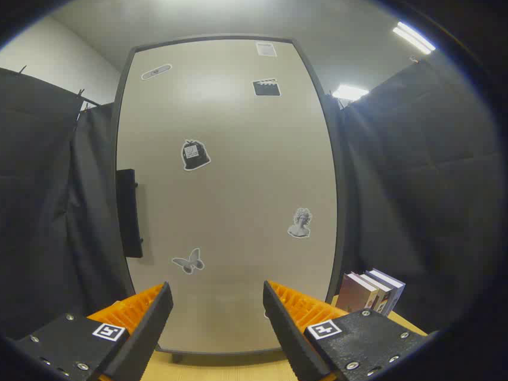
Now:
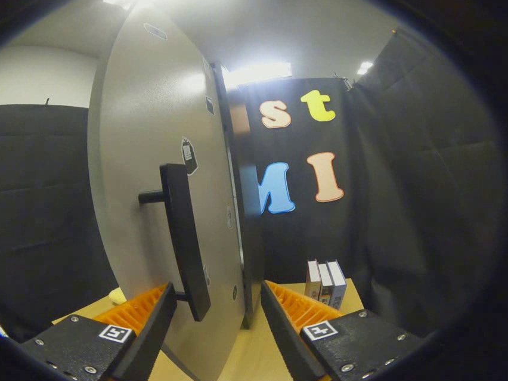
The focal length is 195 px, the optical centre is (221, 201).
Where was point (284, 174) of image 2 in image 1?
hidden
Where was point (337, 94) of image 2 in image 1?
[332, 112]
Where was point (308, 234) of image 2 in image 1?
hidden
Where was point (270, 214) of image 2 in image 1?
hidden
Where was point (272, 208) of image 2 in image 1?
hidden
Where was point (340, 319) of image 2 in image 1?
on the gripper
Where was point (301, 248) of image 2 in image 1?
hidden
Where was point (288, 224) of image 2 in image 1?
hidden
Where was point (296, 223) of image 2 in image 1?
hidden
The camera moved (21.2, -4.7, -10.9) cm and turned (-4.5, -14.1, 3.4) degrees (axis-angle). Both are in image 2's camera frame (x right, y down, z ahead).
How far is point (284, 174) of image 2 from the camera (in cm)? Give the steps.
Match in image 1: hidden, so can't triangulate
Depth ≈ 95.5 cm
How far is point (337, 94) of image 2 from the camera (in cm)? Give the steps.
Match in image 1: (332, 112)
Lens distortion: too large to triangulate
Depth ≈ 87.7 cm
